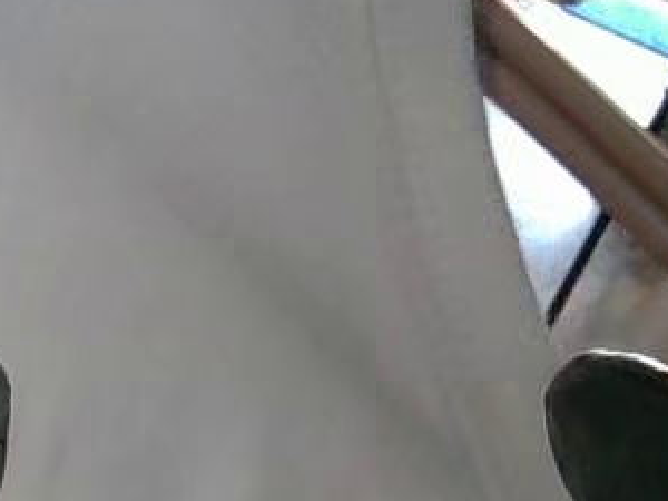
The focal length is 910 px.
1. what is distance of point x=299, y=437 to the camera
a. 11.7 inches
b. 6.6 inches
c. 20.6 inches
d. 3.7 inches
b
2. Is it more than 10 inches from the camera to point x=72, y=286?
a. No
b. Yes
a
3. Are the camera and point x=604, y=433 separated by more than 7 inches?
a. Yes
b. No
b
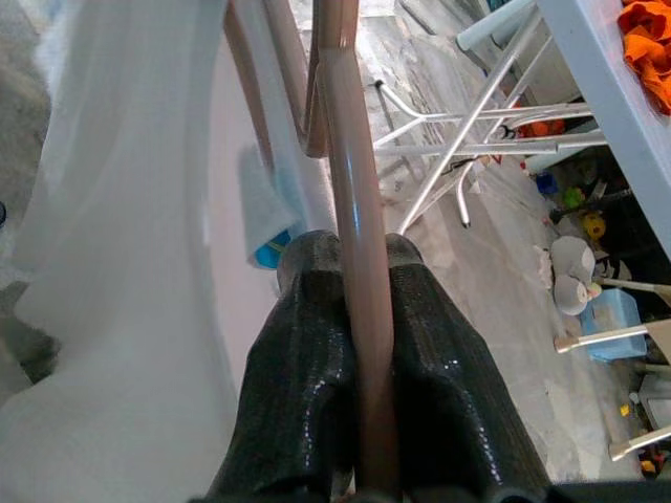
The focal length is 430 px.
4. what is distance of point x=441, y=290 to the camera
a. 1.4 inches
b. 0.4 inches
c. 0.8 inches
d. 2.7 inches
d
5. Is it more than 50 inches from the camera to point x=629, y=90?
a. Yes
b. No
b
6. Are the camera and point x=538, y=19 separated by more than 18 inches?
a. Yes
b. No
a
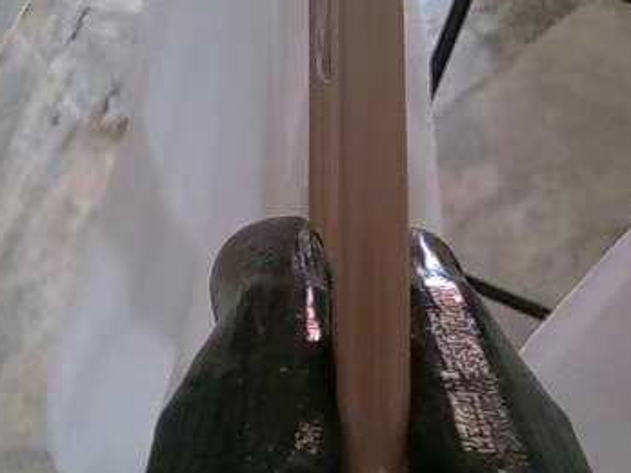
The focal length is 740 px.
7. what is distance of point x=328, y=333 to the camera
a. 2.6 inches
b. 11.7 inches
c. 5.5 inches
a
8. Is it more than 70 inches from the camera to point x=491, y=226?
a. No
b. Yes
a
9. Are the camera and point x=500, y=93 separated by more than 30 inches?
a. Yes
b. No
a
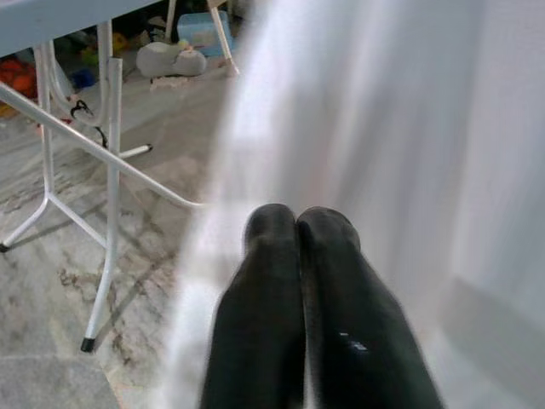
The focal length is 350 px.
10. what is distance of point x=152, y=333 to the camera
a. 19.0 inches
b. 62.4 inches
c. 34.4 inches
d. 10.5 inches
c
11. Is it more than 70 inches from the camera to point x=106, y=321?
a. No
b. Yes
a
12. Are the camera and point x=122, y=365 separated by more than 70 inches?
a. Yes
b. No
b
